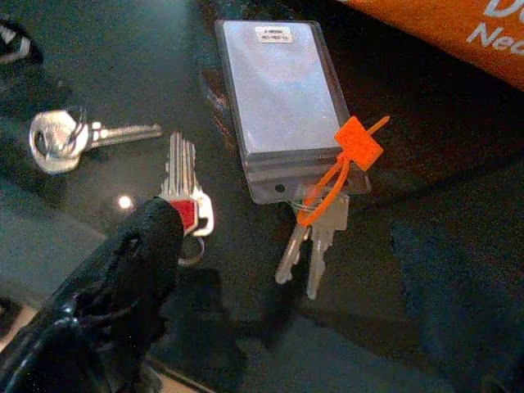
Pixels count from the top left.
Keeping the camera still, which direction would the silver key have to move to be centred left-to-right in the image? Answer left or right.
=> Right.
What horizontal direction, left or right, takes the orange tag to the silver key in this picture?
=> Left.
Quick check: is the orange tag narrow enough for fingers that open to 3 cm? Return a boolean.
=> True
